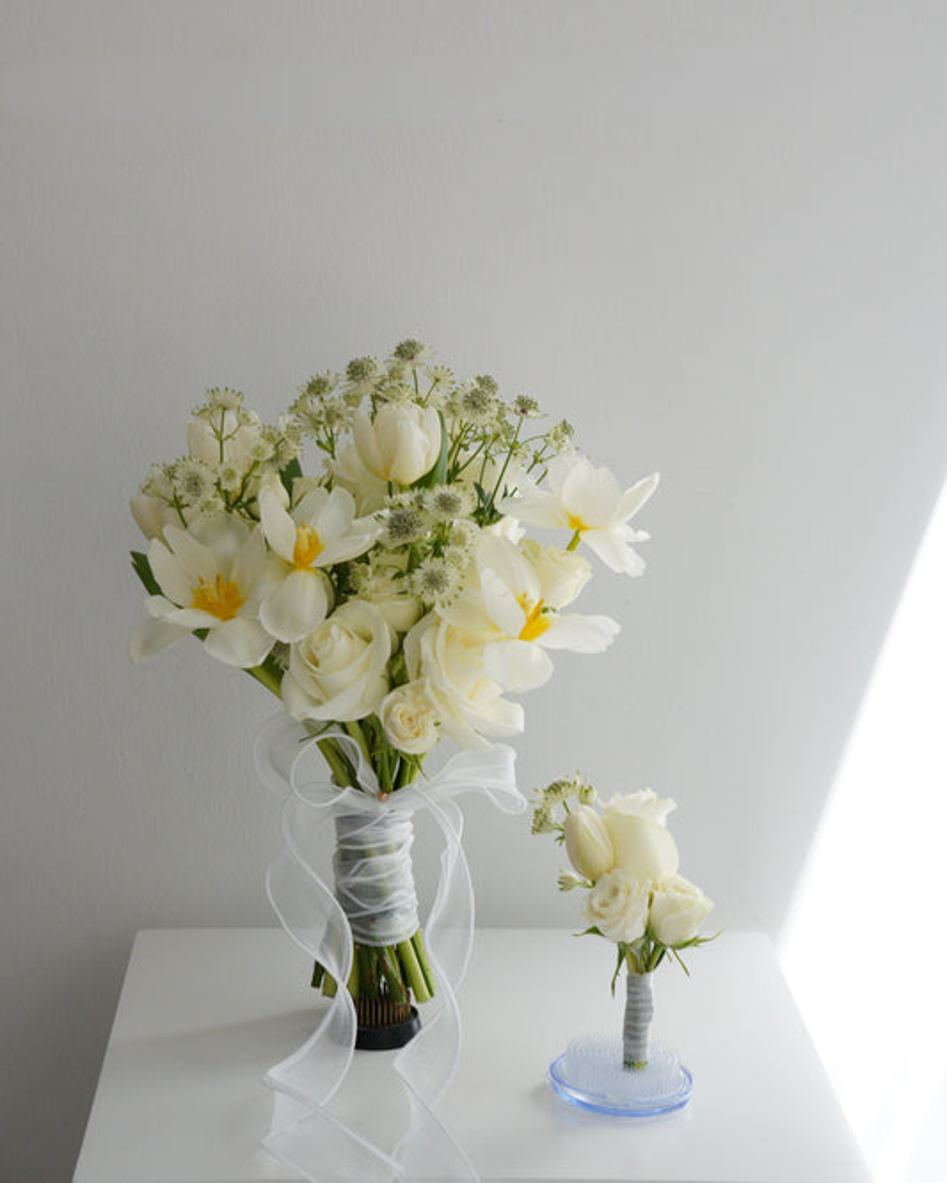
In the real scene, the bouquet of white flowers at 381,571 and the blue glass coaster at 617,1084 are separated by 0.29 m, point to point.
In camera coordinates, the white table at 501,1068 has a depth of 1.08 m.
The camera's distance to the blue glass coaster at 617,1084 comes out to 1.05 m.
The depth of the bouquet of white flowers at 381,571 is 1.01 m.
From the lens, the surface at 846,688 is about 1.25 m away.
